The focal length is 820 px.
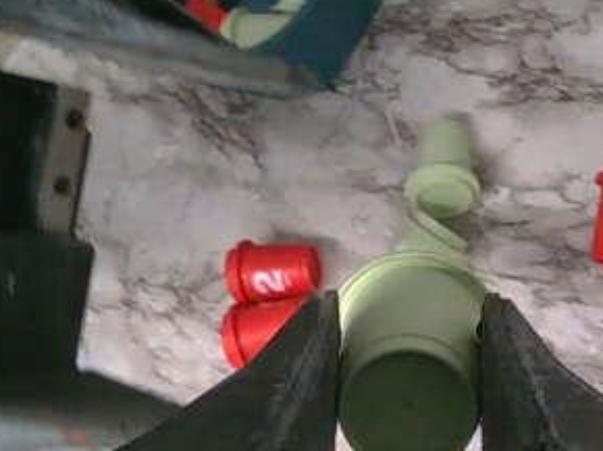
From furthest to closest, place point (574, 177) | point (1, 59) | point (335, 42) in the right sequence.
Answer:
point (1, 59) → point (335, 42) → point (574, 177)

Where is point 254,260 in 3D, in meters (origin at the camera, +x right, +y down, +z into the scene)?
(-0.022, 0.018, 0.422)

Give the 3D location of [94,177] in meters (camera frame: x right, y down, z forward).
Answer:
(-0.133, -0.031, 0.557)

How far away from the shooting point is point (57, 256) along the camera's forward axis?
24.7 centimetres

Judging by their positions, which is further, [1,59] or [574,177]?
[1,59]

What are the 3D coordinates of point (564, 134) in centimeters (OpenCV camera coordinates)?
(13.1, -4.6, 39.3)

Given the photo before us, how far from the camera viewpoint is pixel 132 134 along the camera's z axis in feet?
1.825

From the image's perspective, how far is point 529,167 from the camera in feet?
1.301

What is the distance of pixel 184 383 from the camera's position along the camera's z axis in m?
0.454

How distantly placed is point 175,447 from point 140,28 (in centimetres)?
13.3

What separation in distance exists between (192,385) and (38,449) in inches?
9.94

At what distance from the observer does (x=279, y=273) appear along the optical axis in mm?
417

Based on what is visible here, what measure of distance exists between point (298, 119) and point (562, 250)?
0.185 meters

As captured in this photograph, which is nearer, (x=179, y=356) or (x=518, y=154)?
(x=518, y=154)

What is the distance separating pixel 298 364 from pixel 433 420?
30 mm

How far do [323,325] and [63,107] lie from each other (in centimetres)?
15.0

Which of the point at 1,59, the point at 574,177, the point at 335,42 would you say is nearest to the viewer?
the point at 574,177

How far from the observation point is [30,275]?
24.3 cm

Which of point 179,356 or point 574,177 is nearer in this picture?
point 574,177

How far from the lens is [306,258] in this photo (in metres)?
0.417

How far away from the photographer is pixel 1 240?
0.776 feet

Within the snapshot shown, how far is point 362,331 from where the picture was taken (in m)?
0.135

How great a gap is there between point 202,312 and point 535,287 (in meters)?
0.189
